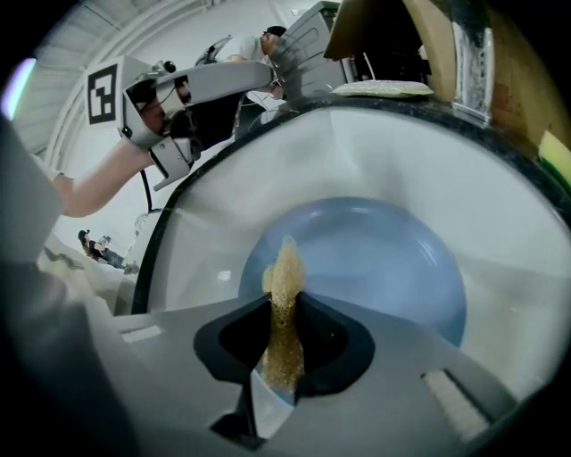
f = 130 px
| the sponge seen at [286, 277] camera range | 9.9 cm. |
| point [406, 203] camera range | 15.4 cm. |
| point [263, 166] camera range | 22.1 cm. |
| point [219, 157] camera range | 19.9 cm. |
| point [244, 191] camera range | 22.4 cm. |
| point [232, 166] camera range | 21.1 cm. |
